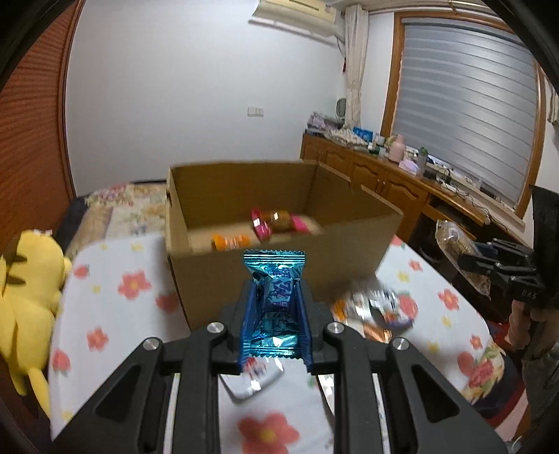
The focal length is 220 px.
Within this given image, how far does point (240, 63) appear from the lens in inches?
59.82

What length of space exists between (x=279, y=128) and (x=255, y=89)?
50.9 cm

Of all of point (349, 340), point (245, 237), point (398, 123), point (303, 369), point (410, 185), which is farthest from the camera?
point (398, 123)

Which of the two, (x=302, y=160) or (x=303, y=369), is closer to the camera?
(x=303, y=369)

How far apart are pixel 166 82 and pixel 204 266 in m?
1.987

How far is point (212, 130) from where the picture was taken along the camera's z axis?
1809mm

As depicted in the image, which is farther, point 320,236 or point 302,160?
point 302,160

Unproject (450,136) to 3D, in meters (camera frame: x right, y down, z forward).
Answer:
(1.396, -0.770, 1.190)

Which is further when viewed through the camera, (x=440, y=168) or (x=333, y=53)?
(x=333, y=53)

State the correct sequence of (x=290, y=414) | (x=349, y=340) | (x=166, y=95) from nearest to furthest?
(x=349, y=340), (x=290, y=414), (x=166, y=95)

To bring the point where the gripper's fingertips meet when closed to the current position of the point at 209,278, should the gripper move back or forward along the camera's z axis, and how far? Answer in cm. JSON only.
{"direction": "forward", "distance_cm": 4.4}

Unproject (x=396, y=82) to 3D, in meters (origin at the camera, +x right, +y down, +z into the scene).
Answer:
(1.116, -1.411, 1.427)

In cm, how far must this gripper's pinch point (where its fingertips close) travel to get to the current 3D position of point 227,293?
8.4

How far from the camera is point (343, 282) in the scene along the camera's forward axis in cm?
29.7

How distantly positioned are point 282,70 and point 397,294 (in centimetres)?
223.1

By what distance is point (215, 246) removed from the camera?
33.2cm

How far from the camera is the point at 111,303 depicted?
0.215m

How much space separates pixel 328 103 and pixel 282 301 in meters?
2.594

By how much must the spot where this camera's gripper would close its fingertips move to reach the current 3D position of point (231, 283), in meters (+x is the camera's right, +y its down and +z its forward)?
(-0.043, 0.012, 0.059)

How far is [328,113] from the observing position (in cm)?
220.5

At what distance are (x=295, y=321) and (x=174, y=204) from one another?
238mm

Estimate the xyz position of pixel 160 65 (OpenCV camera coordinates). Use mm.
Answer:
(-1005, -1429, 1210)

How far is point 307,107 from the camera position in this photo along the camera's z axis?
6.804ft

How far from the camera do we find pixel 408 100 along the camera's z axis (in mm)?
1423

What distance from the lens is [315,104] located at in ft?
6.831

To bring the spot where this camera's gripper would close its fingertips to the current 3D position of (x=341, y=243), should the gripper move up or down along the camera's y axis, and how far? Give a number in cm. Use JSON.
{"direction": "up", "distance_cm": 2.2}

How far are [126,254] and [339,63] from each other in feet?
8.894
